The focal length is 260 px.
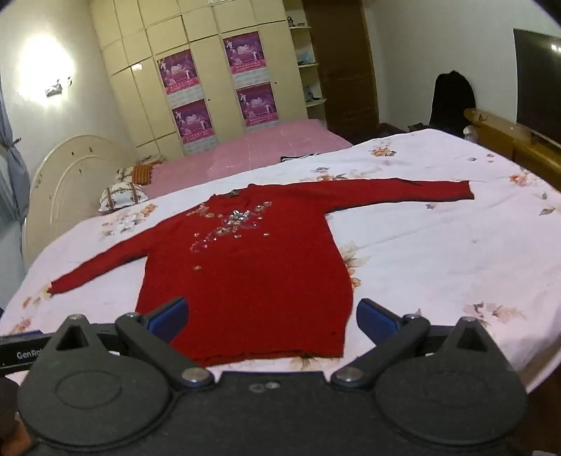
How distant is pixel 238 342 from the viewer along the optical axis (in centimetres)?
34.8

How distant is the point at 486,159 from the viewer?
54.5cm

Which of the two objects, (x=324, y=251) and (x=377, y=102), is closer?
(x=324, y=251)

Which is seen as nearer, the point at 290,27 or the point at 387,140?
the point at 387,140

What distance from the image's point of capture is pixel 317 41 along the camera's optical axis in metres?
2.498

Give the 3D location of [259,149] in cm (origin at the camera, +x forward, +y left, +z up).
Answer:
(177.2, 10.1, 63.7)

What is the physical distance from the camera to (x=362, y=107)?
3092 mm

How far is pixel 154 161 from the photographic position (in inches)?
101.19

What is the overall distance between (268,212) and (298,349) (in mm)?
347

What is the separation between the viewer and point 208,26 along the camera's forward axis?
193.2 centimetres

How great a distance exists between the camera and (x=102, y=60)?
184.9 cm

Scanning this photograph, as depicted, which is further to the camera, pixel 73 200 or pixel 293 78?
pixel 293 78

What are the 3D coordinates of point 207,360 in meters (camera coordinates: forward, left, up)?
(0.332, 0.095, -0.172)

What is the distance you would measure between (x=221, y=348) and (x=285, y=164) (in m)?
0.667

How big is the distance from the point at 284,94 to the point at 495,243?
2.708 meters

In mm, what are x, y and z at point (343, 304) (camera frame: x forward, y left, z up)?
(365, -102, -96)

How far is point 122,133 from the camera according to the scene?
90.92 inches

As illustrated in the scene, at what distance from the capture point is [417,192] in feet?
1.797

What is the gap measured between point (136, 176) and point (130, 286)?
5.881 feet

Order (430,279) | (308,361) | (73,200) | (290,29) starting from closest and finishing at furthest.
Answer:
(308,361)
(430,279)
(73,200)
(290,29)

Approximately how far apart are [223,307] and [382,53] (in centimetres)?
360.8

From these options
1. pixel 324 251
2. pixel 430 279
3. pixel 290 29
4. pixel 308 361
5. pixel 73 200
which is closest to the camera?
pixel 308 361

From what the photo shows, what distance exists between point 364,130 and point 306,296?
3436mm
